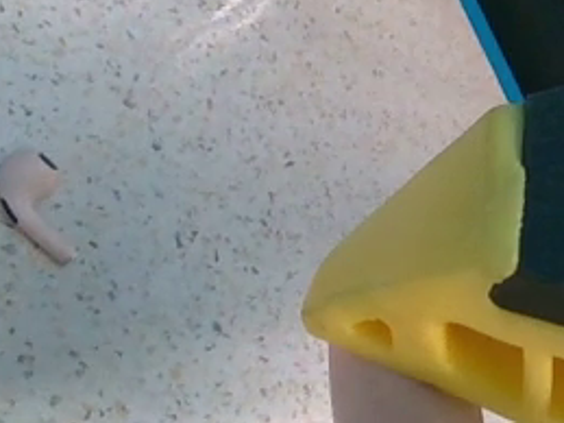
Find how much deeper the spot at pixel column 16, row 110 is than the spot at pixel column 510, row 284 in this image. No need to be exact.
Roughly 18 centimetres.
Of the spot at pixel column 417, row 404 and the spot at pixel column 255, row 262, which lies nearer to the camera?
The spot at pixel column 417, row 404, it seems.
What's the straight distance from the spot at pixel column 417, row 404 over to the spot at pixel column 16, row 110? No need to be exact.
Roughly 20 centimetres.
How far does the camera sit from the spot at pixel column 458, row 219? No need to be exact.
Somewhere near 10 centimetres.
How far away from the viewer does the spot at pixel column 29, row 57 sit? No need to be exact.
28 centimetres.
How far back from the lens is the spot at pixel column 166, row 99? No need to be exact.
32 centimetres or so.
